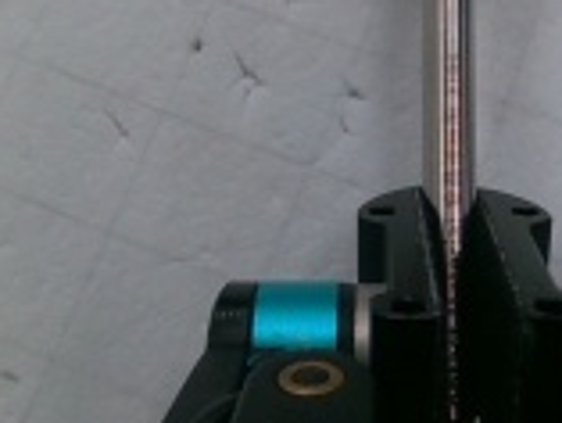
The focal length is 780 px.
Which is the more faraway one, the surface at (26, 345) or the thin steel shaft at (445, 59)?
The surface at (26, 345).
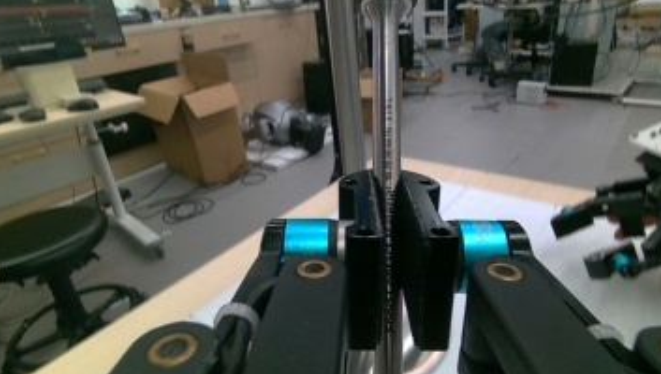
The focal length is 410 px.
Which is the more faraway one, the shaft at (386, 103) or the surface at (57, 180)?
The surface at (57, 180).
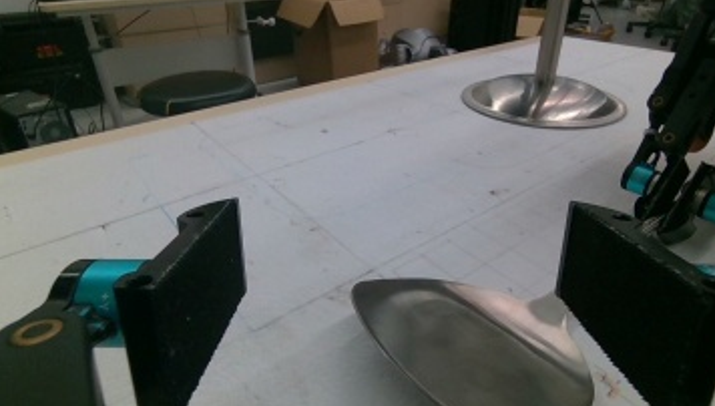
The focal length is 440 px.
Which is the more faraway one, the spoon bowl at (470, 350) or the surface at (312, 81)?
The surface at (312, 81).
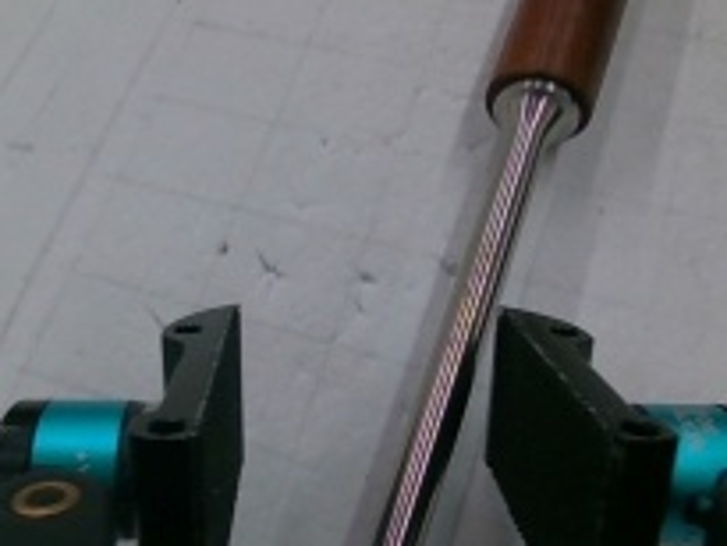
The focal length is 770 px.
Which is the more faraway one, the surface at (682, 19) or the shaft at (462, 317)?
The surface at (682, 19).
